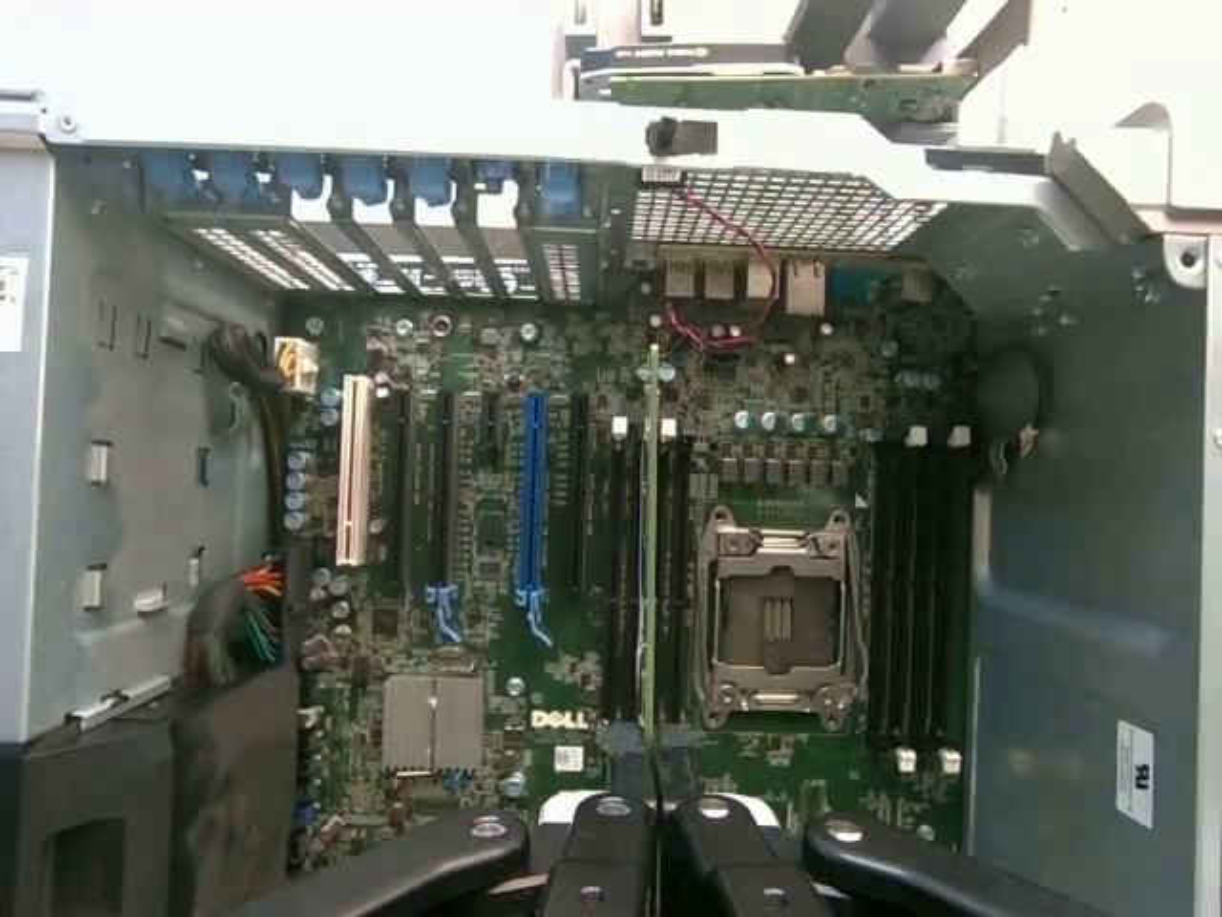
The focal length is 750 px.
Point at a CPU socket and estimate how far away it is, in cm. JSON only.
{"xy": [778, 639], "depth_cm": 35.0}
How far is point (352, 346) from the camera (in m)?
0.353
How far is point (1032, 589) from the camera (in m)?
0.311
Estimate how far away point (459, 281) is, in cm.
32.4
